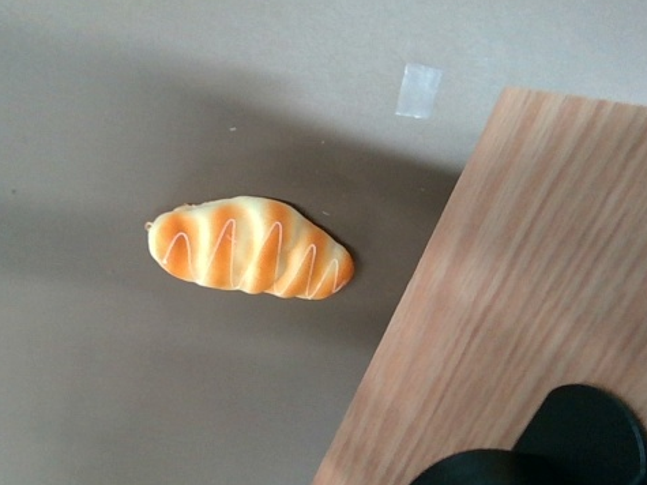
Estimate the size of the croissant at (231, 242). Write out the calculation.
Physical span ~ 13.1 cm
Opposite edges: (149, 231), (350, 258)
Span in the image = sqrt((350 - 149)**2 + (258 - 231)**2) = 203 px
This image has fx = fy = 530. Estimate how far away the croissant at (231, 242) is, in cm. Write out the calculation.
Distance from the camera = focal length * physical span / span in the image = 530 * 13.1 / 203 = 34.2 cm
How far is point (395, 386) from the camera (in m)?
0.179
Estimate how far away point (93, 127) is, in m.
0.307
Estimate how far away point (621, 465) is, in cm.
10.6
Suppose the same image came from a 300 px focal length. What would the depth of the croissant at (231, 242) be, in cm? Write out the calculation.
Distance from the camera = focal length * physical span / span in the image = 300 * 13.1 / 203 = 19.4 cm
